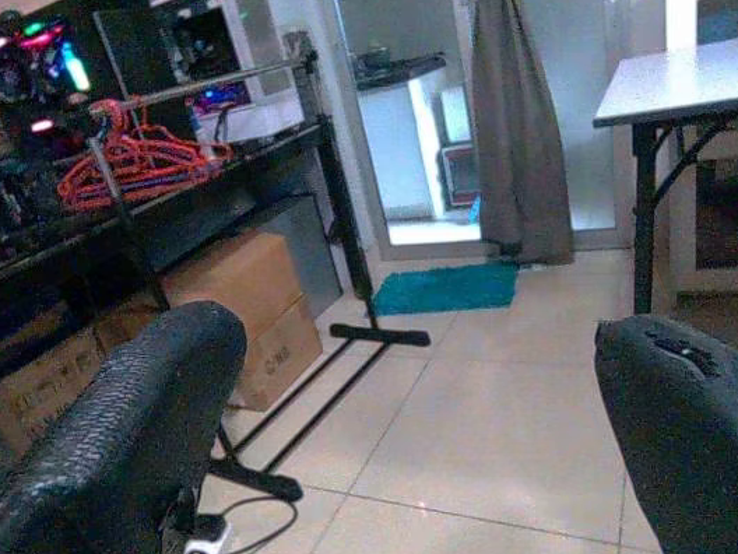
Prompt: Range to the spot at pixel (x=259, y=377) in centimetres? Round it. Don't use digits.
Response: One hundred forty-four centimetres.

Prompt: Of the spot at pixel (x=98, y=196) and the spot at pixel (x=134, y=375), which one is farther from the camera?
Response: The spot at pixel (x=98, y=196).

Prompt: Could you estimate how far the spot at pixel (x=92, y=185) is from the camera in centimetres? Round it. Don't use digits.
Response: One hundred seven centimetres.

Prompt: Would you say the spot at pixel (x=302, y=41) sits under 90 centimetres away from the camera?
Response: No.

